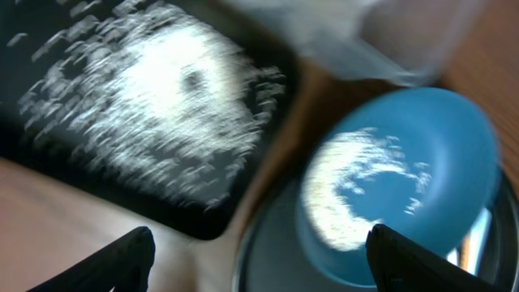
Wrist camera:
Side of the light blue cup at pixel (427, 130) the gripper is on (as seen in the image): left
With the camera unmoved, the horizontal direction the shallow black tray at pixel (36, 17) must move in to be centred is right.
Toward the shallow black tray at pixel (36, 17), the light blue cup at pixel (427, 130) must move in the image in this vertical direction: up.
